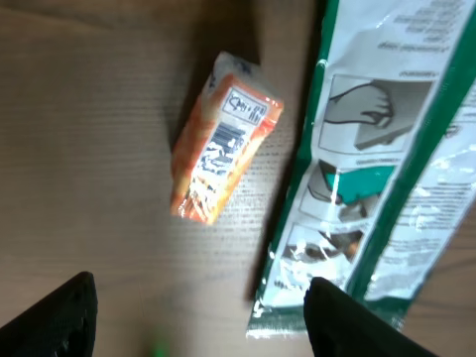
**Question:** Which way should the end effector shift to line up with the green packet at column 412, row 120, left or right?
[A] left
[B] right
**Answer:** [B]

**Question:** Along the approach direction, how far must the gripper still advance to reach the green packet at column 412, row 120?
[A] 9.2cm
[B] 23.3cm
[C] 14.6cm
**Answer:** [A]

